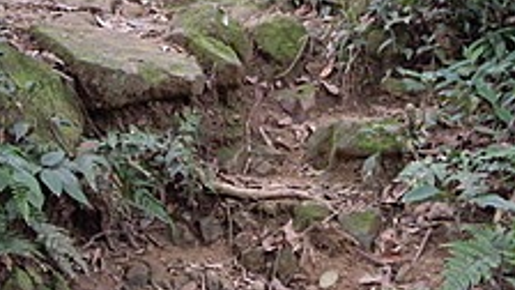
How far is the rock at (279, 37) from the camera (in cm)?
555.9
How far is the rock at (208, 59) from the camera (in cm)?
521.9
